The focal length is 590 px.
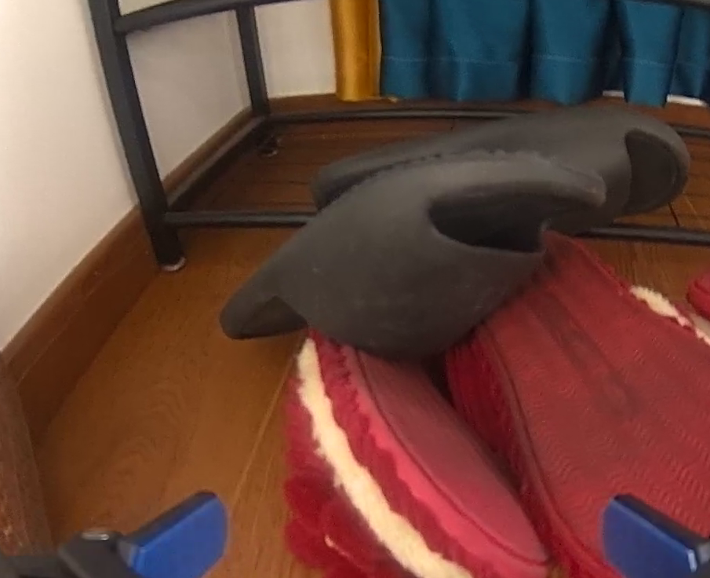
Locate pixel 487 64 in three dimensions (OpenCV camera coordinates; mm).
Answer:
(161, -289, 693)

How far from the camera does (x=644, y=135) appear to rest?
1.201 feet

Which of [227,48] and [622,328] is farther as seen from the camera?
[227,48]

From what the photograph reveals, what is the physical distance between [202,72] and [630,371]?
616mm

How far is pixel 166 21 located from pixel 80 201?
175 millimetres

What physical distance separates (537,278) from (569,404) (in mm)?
109

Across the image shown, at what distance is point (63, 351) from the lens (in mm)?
452

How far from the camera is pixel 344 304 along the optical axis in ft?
0.978

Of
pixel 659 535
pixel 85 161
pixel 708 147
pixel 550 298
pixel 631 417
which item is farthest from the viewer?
pixel 708 147

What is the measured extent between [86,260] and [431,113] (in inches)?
18.75

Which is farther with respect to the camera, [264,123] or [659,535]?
[264,123]

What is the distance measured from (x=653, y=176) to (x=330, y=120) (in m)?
0.508

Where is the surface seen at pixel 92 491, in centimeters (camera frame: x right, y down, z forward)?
(-18.7, 13.5, 36.4)

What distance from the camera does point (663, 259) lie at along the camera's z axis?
0.518 metres

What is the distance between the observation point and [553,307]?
0.316 meters

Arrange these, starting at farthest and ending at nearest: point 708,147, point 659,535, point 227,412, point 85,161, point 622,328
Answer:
point 708,147 → point 85,161 → point 227,412 → point 622,328 → point 659,535

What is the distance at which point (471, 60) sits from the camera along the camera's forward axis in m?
0.693

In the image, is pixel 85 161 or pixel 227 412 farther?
pixel 85 161

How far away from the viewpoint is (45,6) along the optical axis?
405 mm

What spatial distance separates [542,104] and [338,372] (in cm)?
58.0

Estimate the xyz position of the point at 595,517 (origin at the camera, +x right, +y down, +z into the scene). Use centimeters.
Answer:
(9.7, 9.2, 21.0)

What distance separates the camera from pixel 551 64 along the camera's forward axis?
2.202 feet

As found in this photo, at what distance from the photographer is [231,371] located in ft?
1.484
